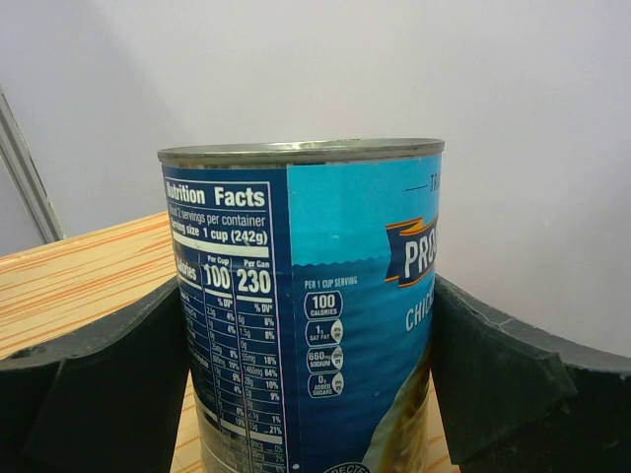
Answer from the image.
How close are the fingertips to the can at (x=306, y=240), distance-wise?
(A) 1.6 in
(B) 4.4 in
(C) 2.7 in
C

